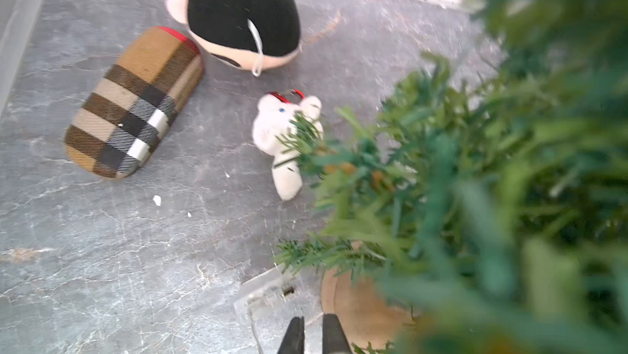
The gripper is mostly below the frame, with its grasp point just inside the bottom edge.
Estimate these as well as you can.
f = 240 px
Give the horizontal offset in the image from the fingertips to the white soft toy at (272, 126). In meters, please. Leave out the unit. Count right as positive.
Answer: -0.041
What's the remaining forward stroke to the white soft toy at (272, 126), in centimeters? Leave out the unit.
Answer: 18.3
